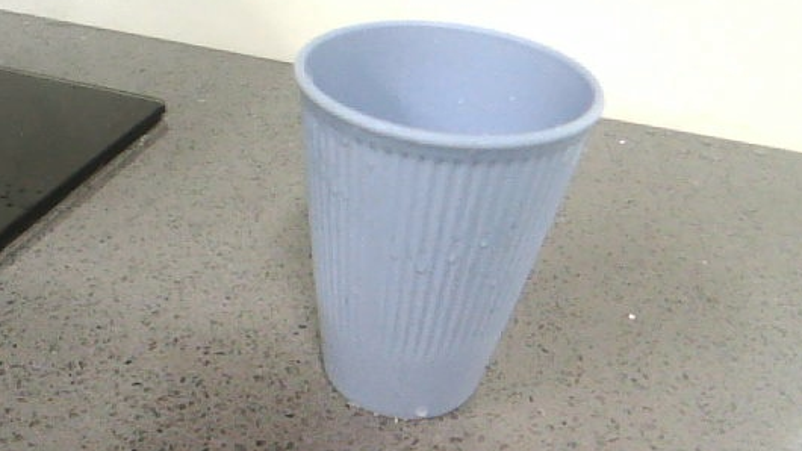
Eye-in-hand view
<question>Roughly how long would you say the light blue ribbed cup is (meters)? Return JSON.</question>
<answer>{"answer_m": 0.113}</answer>
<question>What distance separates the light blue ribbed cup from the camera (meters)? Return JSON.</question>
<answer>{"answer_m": 0.182}</answer>
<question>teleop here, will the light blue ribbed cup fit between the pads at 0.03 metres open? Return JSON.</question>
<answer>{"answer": false}</answer>
